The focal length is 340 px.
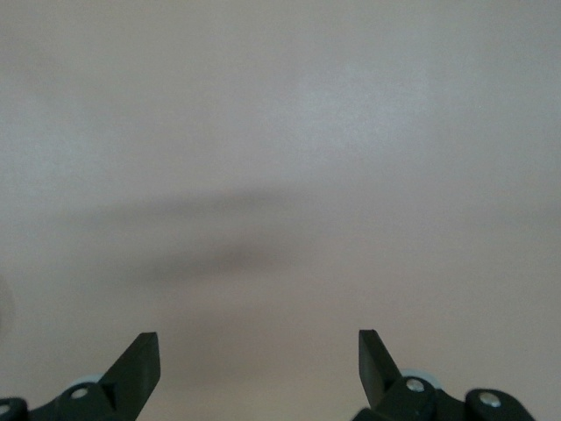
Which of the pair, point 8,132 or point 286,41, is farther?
point 8,132

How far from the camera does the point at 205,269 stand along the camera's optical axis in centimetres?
57.9

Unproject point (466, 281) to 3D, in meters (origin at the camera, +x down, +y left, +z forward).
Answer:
(0.118, -0.310, 0.567)

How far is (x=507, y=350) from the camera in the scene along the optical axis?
58.7 cm

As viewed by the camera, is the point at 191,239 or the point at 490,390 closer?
the point at 490,390

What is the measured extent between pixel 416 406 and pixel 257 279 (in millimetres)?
495

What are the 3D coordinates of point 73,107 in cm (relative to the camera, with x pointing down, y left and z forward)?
(-16.7, 33.5, 53.7)

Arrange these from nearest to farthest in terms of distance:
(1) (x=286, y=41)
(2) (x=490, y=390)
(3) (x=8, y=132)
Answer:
1. (2) (x=490, y=390)
2. (1) (x=286, y=41)
3. (3) (x=8, y=132)

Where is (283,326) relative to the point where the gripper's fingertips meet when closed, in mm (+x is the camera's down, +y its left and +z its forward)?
(141, -12, 429)

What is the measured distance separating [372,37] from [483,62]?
172 millimetres

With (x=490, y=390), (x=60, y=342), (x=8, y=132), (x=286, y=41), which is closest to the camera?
(x=490, y=390)

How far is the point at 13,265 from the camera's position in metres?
0.589

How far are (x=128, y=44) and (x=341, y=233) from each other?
0.447 m

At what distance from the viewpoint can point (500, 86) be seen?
0.510 m

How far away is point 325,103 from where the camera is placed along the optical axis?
52.3cm

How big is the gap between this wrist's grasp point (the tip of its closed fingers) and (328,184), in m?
0.404

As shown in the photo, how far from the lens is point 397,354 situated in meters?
0.595

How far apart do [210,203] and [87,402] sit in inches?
18.43

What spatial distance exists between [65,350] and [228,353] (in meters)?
0.300

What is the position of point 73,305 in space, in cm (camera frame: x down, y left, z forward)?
(16.7, 37.2, 59.8)

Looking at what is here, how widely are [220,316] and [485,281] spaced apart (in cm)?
45.5

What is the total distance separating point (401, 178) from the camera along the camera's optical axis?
0.540 meters

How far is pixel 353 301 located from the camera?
0.580 meters

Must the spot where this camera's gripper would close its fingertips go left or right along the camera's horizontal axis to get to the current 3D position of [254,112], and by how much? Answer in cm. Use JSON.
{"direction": "left", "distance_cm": 3.3}

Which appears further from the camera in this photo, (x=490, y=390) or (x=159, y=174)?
(x=159, y=174)

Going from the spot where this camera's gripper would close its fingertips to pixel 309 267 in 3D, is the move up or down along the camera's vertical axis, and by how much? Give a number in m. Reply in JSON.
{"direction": "down", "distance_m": 0.035}

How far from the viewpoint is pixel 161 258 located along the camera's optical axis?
577mm
